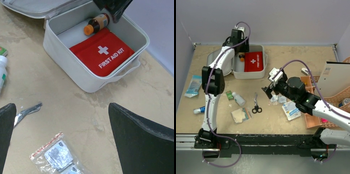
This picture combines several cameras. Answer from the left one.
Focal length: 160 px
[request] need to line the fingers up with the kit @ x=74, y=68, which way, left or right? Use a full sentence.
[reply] The kit @ x=74, y=68 is positioned to the gripper's right.
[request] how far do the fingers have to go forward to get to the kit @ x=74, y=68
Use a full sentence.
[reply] Along the tool axis, the kit @ x=74, y=68 sits beyond the tool tip by 20.7 cm.
